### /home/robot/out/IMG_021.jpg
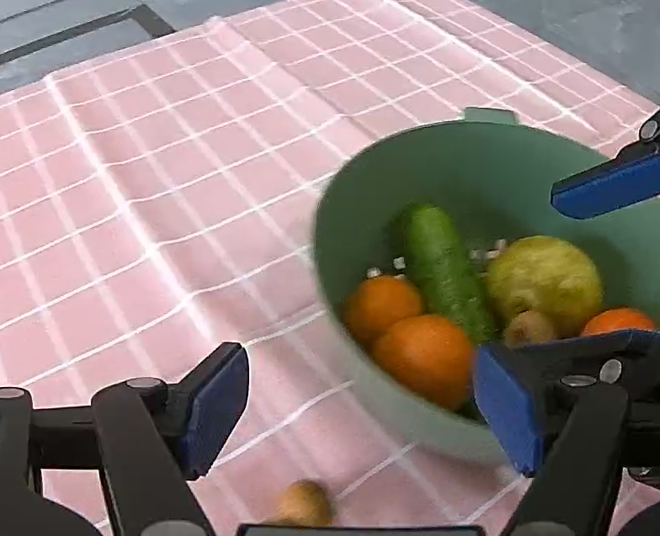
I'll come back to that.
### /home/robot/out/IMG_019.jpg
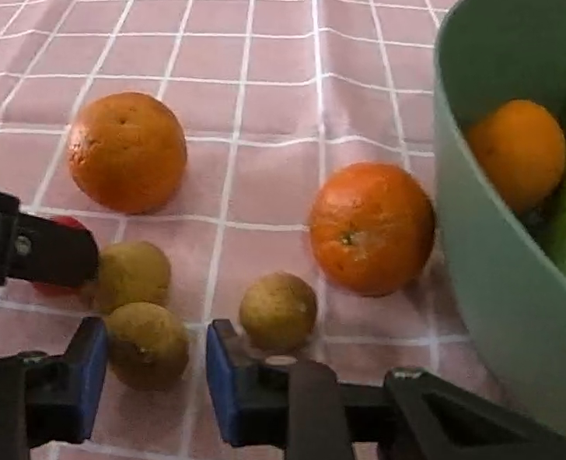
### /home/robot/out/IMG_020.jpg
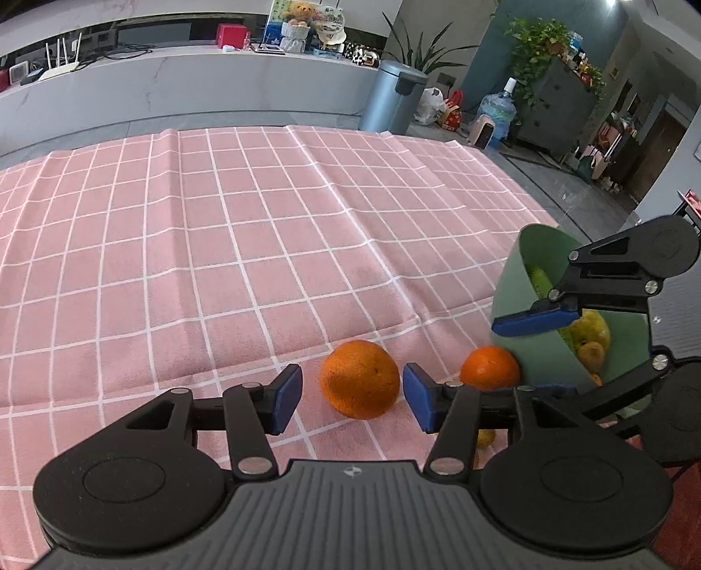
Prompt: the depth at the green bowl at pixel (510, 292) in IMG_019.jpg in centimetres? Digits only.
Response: 12.5

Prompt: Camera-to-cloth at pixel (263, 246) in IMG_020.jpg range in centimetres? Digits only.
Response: 26.4

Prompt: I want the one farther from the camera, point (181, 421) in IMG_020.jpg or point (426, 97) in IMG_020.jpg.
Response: point (426, 97) in IMG_020.jpg

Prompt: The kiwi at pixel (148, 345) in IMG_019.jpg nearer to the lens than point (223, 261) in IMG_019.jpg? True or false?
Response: true

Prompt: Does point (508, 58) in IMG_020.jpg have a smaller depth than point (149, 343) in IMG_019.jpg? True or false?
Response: false

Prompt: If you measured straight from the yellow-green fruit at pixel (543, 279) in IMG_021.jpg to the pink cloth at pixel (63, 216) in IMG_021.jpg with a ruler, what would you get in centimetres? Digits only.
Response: 30.4

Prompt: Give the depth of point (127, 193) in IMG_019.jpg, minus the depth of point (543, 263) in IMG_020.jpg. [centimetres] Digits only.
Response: -9.3

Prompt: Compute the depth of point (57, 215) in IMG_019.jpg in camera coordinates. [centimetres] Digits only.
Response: 22.0

